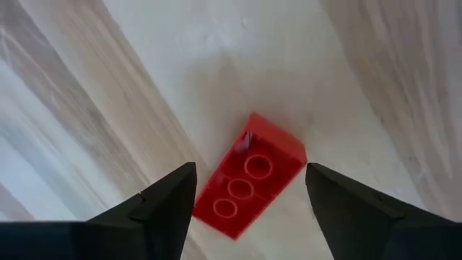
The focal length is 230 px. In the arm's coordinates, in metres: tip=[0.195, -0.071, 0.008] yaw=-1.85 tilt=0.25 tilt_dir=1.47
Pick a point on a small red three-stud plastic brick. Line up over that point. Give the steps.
Small red three-stud plastic brick: pixel (249, 185)
Where the gripper would land: (254, 173)
Offset right in the picture: about -0.001 m
Offset up in the picture: about -0.007 m
Picture right, in the arm's axes = (cos(yaw), sin(yaw)) = (cos(-1.85), sin(-1.85)) = (-0.276, -0.961)
Picture up, in the arm's axes = (-sin(yaw), cos(yaw)) = (0.961, -0.276)
Move = offset right * picture right + offset up * picture up = -0.001 * (-0.276, -0.961) + (-0.007) * (0.961, -0.276) = (-0.006, 0.003) m
Target = tip + move = (0.195, -0.071) + (-0.006, 0.003) = (0.189, -0.068) m
Distance to move = sqrt((-0.006)^2 + 0.003^2) = 0.007 m
Lined up before the move (within 0.02 m)? 0.007 < 0.02, so yes
